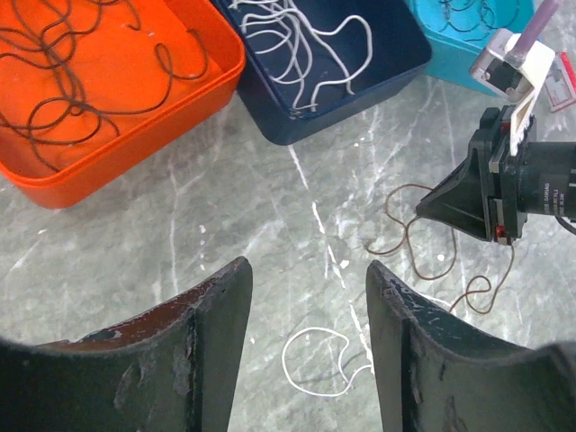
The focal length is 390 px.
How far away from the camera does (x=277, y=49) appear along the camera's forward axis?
1.234ft

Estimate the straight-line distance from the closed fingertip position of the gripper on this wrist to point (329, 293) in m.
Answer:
0.202

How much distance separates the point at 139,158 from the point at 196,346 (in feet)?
0.836

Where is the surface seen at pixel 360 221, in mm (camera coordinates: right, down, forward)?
(70, 6, 369)

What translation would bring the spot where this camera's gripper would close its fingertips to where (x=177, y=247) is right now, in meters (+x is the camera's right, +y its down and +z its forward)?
(-0.093, 0.006, 0.162)

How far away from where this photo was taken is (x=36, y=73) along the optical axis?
1.002 ft

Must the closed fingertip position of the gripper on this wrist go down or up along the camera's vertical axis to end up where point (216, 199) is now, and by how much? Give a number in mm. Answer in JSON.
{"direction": "up", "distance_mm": 32}

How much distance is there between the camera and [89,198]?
0.300 metres

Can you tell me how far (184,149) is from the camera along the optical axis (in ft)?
1.086

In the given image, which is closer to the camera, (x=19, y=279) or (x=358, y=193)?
(x=19, y=279)

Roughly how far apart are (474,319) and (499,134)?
0.206 metres

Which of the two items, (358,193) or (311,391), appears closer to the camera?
(311,391)

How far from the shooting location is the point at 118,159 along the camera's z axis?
284mm

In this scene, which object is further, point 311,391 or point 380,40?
point 380,40

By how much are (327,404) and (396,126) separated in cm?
28.2

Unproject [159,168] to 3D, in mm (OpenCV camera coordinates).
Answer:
(-101, -38, 321)

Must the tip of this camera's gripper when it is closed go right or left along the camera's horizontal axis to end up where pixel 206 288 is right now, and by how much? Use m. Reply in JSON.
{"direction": "left", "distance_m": 0.030}

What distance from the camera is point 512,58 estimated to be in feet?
0.765

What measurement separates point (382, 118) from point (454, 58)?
0.109 m

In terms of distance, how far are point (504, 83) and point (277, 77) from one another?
20.2 centimetres

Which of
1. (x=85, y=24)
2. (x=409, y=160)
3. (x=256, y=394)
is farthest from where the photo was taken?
(x=409, y=160)

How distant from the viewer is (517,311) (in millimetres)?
406

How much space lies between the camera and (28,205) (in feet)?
0.941

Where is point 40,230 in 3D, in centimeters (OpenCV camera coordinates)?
(-17.1, 1.0, 28.5)

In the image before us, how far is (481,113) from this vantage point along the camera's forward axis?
1.506ft

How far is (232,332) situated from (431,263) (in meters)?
0.314

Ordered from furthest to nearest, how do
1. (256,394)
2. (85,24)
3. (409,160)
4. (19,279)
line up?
(409,160), (85,24), (256,394), (19,279)
